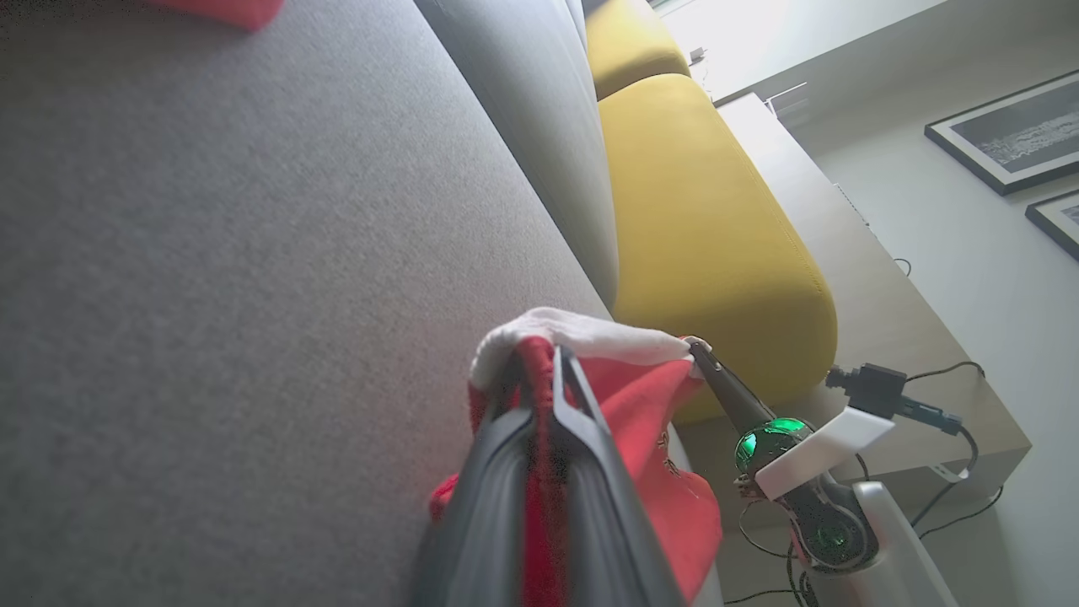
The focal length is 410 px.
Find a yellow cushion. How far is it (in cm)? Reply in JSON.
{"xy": [721, 283], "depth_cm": 67.2}
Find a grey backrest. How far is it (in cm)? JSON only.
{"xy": [279, 233], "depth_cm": 11.2}
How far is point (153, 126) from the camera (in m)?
0.090
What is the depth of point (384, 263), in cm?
14.4
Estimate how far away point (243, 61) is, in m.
0.117
